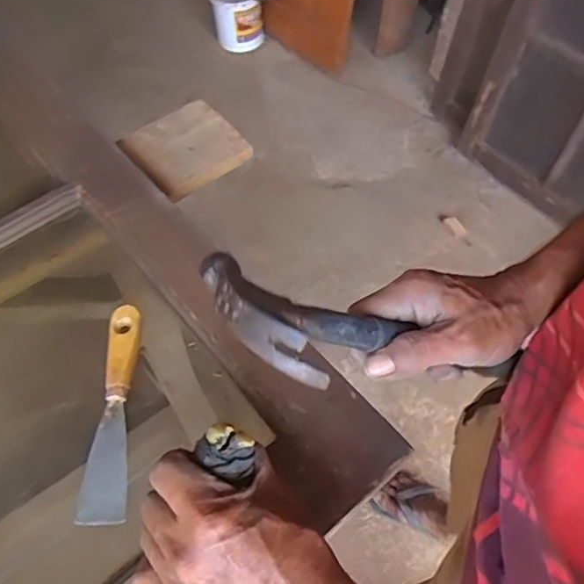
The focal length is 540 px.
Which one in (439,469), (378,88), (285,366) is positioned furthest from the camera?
(378,88)

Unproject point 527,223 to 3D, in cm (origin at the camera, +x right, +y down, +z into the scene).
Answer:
(68.8, -20.1, 159.4)

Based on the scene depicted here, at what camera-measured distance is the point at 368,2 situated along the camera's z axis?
91.41 inches

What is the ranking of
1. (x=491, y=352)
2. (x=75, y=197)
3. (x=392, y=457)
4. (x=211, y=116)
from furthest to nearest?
(x=211, y=116) > (x=75, y=197) > (x=392, y=457) > (x=491, y=352)

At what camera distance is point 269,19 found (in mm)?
2115

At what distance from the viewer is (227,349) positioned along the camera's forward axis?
45.0cm

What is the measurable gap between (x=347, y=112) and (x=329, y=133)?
14.8 centimetres

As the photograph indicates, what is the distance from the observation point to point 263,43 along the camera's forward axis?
215.4cm

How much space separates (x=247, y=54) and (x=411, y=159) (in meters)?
0.838

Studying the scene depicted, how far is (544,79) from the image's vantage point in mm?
1522

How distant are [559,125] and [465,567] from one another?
1426 millimetres

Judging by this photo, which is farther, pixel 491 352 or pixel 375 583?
pixel 375 583

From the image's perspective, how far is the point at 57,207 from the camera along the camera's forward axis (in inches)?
21.31

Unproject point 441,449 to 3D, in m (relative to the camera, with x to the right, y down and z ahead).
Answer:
(0.339, 0.357, 1.250)

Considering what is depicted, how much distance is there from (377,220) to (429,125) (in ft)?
1.646

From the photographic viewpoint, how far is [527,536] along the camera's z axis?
43.3cm

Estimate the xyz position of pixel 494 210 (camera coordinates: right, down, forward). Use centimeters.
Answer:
(60.3, -24.3, 161.9)

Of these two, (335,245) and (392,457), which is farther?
(335,245)

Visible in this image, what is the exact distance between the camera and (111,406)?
1.417 ft

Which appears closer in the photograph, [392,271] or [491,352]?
[491,352]

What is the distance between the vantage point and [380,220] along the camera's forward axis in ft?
5.346

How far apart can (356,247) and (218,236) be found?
39.7 centimetres

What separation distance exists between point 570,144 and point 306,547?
1496 millimetres
